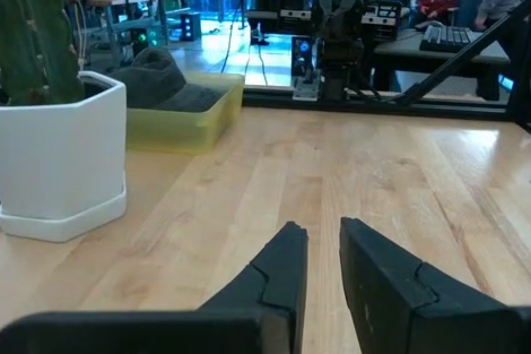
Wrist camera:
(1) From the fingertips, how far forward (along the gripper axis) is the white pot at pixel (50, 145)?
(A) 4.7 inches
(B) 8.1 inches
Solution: (B)
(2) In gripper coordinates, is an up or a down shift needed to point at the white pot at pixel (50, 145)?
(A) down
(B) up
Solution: (A)
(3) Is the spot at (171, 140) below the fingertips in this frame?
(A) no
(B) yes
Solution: (A)
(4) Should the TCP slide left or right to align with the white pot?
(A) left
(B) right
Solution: (A)
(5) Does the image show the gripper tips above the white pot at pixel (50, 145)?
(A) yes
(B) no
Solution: (B)
